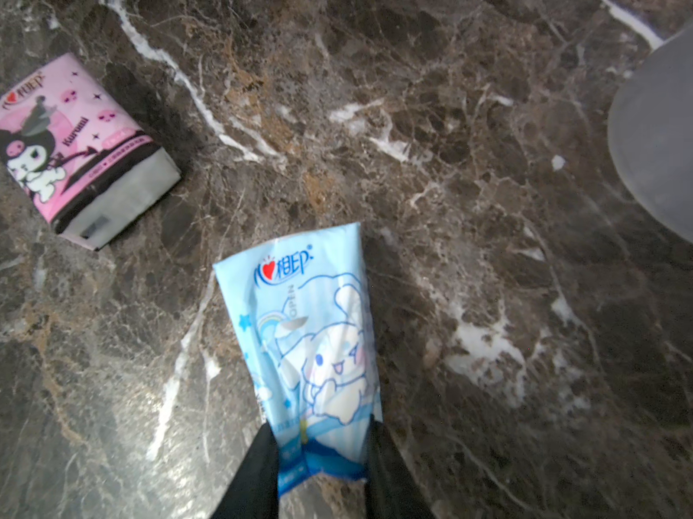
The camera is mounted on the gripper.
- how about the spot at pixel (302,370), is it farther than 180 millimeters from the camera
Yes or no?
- No.
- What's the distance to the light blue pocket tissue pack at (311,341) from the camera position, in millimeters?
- 89 millimeters.
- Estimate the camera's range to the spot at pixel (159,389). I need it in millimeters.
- 117 millimeters.
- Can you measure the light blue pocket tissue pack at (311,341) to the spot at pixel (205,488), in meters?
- 0.079 meters.
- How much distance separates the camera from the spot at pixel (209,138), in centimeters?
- 14.5 centimeters.
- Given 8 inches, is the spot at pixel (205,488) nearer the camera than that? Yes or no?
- Yes.
